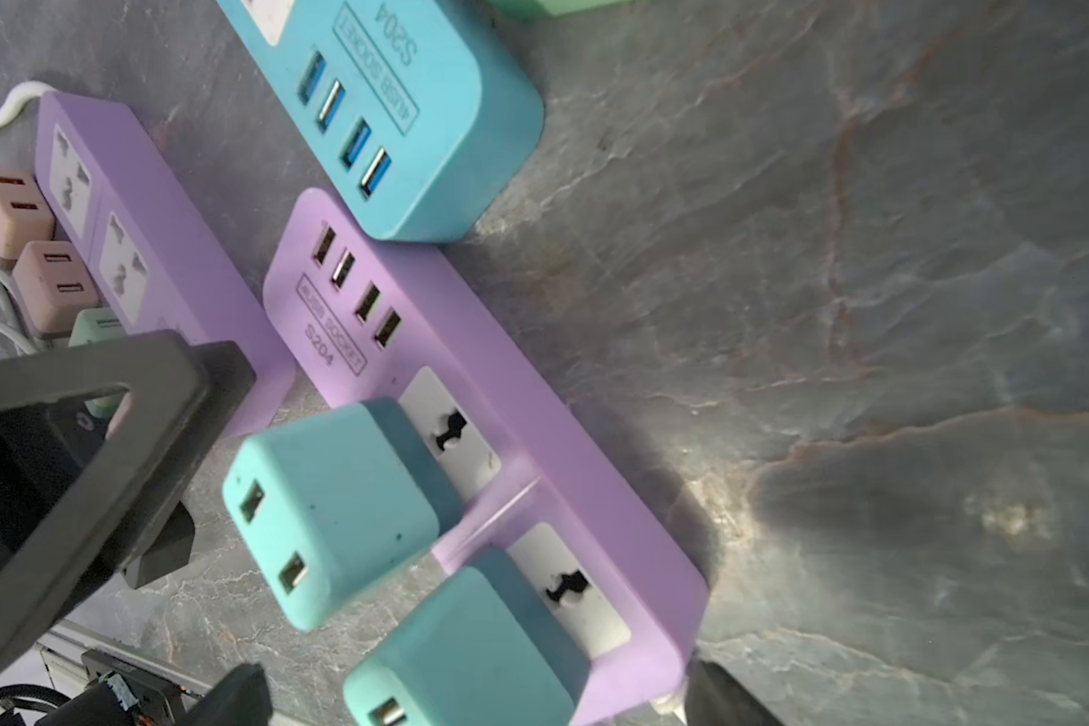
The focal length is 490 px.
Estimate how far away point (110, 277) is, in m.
0.22
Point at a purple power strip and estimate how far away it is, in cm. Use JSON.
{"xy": [164, 274], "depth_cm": 19.3}
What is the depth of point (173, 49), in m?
0.20
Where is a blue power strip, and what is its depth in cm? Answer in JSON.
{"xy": [417, 110], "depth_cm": 11.5}
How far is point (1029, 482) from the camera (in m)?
0.10
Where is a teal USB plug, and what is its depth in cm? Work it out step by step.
Pixel: (339, 495)
Edges: (251, 554), (419, 439)
Span in the image = √((419 - 251)² + (554 - 439)²) = 204 px
Actual span ≈ 4.8 cm
Depth = focal length × actual span / span in the image = 490 × 4.8 / 204 = 11.5 cm
